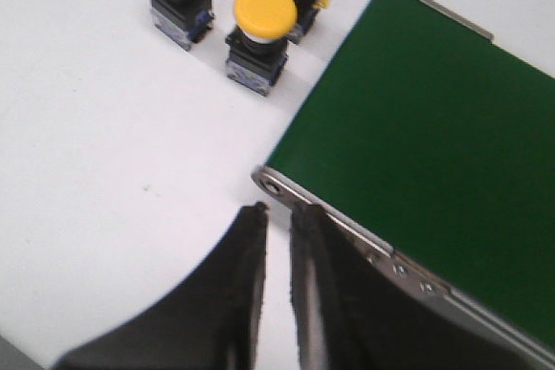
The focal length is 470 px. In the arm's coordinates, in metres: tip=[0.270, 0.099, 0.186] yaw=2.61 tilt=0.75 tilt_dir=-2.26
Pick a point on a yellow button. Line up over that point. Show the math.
Yellow button: pixel (265, 10)
Where the gripper would land: (223, 296)
Error right in the picture ~ 0.008 m
Error up in the picture ~ 0.159 m
Picture right, in the arm's axes = (cos(yaw), sin(yaw)) = (cos(2.61), sin(2.61)) = (-0.862, 0.507)
Picture up, in the arm's axes = (-sin(yaw), cos(yaw)) = (-0.507, -0.862)
Move = error right * picture right + error up * picture up = 0.008 * (-0.862, 0.507) + 0.159 * (-0.507, -0.862) = (-0.088, -0.133) m
Target = tip + move = (0.270, 0.099) + (-0.088, -0.133) = (0.182, -0.034) m
Distance to move = sqrt((-0.088)**2 + (-0.133)**2) = 0.159 m
Lined up already (within 0.02 m)? 0.159 >= 0.02, so no
